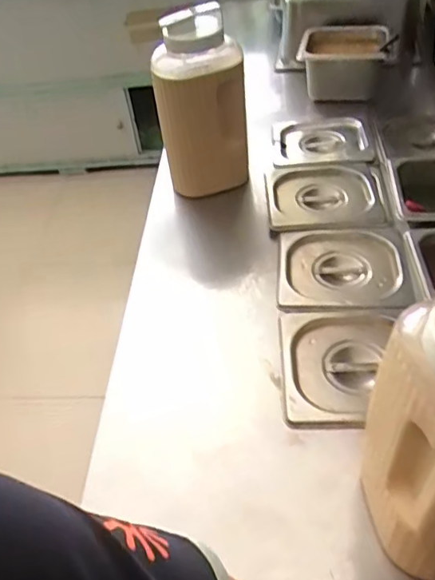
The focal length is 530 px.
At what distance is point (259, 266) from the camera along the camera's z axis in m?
0.89

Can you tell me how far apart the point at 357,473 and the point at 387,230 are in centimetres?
37.8

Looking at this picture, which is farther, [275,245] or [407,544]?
[275,245]

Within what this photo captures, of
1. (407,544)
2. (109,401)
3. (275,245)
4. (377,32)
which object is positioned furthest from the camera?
(377,32)

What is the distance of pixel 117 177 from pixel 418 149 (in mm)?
1746

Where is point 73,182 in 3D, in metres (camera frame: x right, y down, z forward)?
(-0.665, -0.494, 2.419)

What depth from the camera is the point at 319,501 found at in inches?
20.25

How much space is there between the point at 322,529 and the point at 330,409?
128 millimetres

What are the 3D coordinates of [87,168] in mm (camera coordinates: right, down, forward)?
(-593, -551, 2399)

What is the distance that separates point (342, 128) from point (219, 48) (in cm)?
32.1

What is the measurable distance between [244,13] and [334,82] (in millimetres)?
1084

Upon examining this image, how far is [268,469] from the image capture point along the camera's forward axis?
545 mm

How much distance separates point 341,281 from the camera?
2.416ft

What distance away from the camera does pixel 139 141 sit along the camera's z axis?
8.478 feet

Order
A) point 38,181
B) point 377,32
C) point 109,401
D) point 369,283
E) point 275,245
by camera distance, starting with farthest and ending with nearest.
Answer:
point 38,181, point 377,32, point 275,245, point 369,283, point 109,401

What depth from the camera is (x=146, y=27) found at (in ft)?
6.12

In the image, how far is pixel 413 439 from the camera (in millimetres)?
388

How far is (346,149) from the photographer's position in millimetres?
924

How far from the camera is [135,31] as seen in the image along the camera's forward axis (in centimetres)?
181.6

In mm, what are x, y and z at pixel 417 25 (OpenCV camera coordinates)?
(421, -559, 1131)

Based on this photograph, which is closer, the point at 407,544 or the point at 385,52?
the point at 407,544

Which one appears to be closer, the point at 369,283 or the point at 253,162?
the point at 369,283

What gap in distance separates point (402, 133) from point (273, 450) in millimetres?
653
